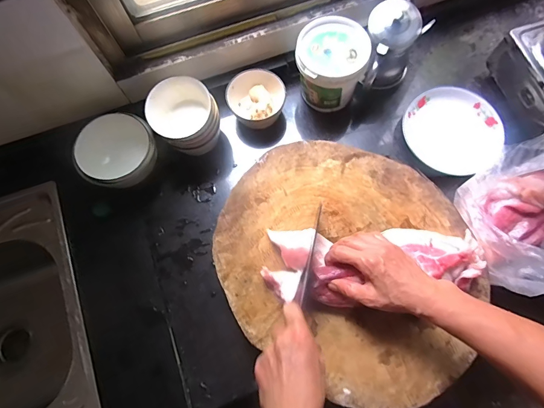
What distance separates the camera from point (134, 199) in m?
0.626

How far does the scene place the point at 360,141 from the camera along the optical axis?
1056 mm

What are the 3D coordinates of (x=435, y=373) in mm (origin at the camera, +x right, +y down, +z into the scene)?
(226, 234, 466)

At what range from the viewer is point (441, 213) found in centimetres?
53.2

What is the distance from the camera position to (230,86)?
63.6 centimetres

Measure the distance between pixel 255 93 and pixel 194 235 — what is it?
11.34 inches

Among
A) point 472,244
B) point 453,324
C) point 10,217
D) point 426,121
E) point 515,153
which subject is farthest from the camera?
point 426,121

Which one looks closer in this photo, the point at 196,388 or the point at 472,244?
the point at 472,244

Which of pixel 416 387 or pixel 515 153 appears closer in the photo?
pixel 416 387

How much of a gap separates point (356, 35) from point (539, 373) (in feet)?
1.755

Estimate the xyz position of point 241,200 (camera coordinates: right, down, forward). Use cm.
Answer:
(-4.8, -0.7, 55.1)

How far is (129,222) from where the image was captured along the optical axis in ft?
2.054

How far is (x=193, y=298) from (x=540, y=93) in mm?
699

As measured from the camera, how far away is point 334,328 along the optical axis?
0.488 metres

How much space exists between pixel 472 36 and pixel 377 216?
48.3 centimetres

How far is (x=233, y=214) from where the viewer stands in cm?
54.6

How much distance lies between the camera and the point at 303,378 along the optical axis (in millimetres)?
368

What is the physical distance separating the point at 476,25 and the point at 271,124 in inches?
19.56

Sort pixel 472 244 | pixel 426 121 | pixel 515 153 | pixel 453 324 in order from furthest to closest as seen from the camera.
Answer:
pixel 426 121 > pixel 515 153 > pixel 472 244 > pixel 453 324

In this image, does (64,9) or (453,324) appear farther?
(64,9)

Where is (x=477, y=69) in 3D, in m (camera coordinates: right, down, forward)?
(0.440, -0.287, 0.697)

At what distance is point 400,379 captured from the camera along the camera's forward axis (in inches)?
18.15

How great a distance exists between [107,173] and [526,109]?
2.540 ft
